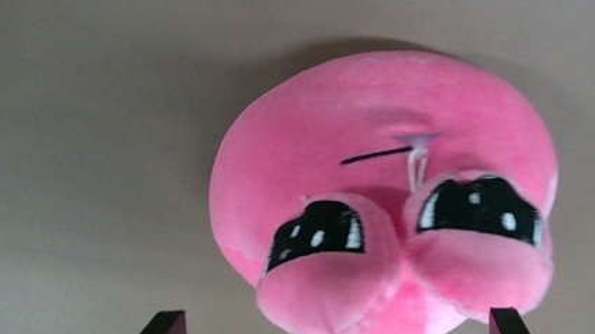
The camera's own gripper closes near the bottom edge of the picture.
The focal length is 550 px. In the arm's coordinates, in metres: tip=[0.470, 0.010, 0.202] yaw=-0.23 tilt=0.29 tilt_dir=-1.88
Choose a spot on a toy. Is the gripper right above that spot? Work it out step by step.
Toy: pixel (386, 184)
Going straight down, the gripper lands at: (343, 268)
Offset right in the image ~ 0.015 m
Offset up in the image ~ 0.006 m
Image right, in the arm's axes = (cos(yaw), sin(yaw)) = (cos(-0.23), sin(-0.23)) = (0.974, -0.228)
Image up, in the arm's axes = (-sin(yaw), cos(yaw)) = (0.228, 0.974)
Move = offset right * image right + offset up * image up = 0.015 * (0.974, -0.228) + 0.006 * (0.228, 0.974) = (0.016, 0.002) m
Goal = tip + move = (0.470, 0.010) + (0.016, 0.002) = (0.486, 0.012) m
Distance to move = sqrt(0.016**2 + 0.002**2) = 0.016 m
Lined up (within 0.02 m)? 0.016 < 0.02, so yes
